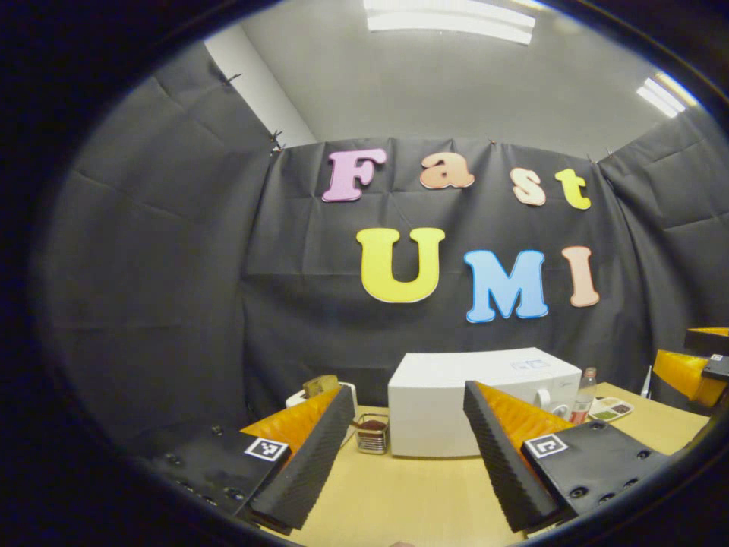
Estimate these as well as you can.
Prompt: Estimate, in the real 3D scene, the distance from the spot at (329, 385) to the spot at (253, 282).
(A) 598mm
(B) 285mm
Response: (A)

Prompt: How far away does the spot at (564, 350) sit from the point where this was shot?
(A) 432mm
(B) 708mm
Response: (B)

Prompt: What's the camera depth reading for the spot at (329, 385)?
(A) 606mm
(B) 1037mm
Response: (A)

